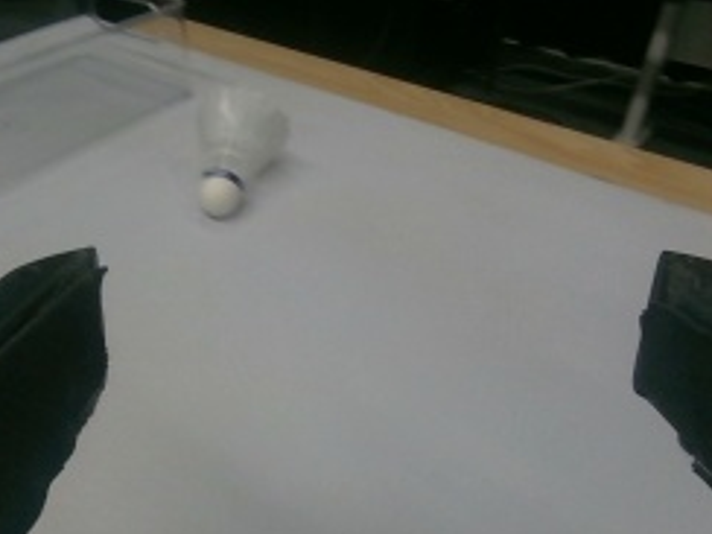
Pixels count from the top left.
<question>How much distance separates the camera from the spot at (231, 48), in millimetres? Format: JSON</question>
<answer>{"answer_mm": 636}</answer>
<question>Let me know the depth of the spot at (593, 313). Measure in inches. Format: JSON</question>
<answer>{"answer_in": 13.1}</answer>
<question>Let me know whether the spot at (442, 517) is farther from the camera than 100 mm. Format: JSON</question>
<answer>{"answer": true}</answer>
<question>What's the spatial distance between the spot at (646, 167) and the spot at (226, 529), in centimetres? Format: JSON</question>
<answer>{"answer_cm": 39.3}</answer>
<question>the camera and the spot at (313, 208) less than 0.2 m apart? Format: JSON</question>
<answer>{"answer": false}</answer>
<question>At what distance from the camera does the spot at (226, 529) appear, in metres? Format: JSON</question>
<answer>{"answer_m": 0.234}</answer>
